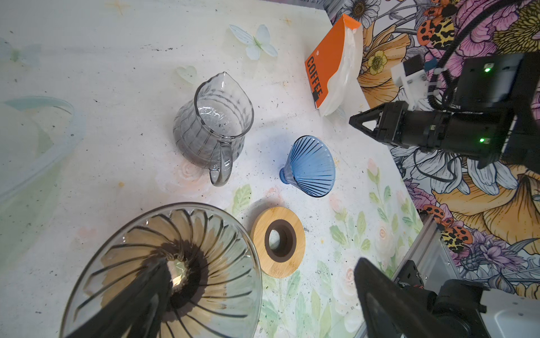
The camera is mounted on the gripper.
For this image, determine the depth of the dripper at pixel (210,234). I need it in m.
0.148 meters
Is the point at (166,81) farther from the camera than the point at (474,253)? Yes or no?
no
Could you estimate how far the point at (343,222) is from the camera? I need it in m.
0.417 meters
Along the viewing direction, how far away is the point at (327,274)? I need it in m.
0.362 meters
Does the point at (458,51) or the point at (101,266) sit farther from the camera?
the point at (458,51)
